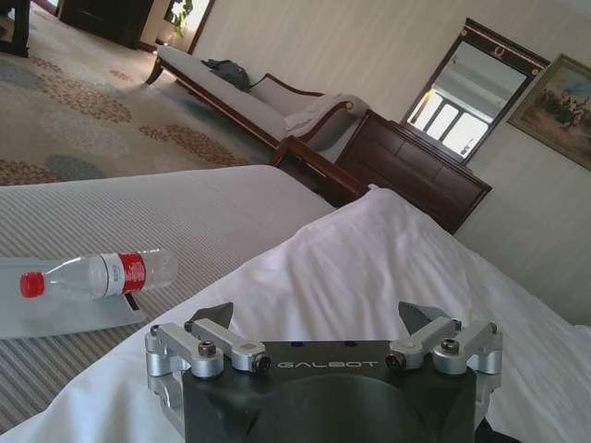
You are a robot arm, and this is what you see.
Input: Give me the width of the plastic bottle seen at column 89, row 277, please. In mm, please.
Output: 58 millimeters
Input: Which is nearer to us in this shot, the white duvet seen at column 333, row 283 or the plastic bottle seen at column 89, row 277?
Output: the plastic bottle
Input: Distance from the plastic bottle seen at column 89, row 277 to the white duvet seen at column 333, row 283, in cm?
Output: 35 centimeters
